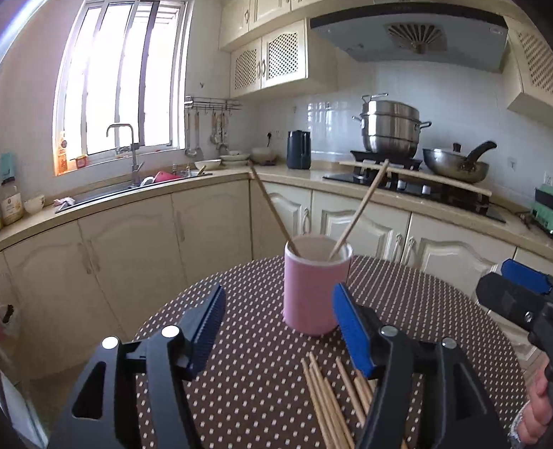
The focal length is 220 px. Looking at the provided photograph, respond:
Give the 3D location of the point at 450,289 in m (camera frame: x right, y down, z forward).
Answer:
(0.346, 0.126, 0.317)

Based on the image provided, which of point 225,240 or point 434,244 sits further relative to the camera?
point 225,240

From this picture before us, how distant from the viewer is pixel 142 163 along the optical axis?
1.077m

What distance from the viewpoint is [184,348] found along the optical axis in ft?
0.219

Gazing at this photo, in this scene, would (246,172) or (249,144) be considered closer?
(246,172)

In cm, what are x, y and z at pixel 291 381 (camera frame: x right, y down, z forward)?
(1.7, 17.3, 19.5)

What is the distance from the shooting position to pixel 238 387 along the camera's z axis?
186mm

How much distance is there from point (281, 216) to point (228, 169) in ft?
1.604

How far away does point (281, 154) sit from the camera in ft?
5.752

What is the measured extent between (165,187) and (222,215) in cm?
34.1

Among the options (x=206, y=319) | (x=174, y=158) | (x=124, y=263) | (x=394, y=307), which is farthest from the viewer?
(x=174, y=158)

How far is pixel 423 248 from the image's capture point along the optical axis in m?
0.618

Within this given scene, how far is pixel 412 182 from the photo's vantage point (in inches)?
29.93

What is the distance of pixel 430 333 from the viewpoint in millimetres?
234

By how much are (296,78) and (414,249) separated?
1.100 meters

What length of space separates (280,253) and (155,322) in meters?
0.902

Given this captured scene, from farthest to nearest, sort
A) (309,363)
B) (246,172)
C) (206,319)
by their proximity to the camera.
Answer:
(246,172) → (309,363) → (206,319)

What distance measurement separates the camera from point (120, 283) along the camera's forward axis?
29.71 inches

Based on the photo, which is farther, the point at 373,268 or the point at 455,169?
the point at 455,169

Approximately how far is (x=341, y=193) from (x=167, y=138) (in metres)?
1.308

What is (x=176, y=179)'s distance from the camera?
999 millimetres

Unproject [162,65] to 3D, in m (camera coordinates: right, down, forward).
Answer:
(-0.850, -1.192, 1.136)

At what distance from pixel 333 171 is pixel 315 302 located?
3.790ft
